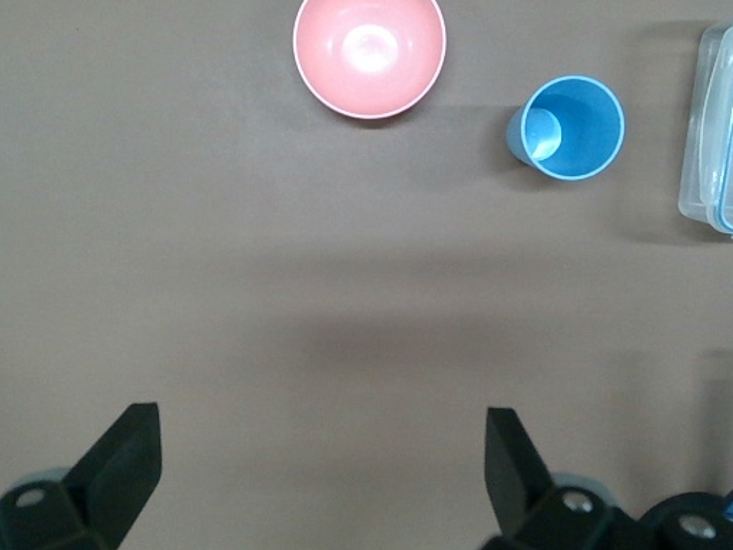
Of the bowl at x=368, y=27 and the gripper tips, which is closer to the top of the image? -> the bowl at x=368, y=27
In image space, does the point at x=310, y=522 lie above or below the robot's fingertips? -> below
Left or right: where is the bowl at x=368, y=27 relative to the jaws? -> right
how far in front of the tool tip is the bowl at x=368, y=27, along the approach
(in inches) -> 15 inches
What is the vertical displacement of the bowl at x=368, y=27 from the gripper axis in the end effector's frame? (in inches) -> up 8 inches
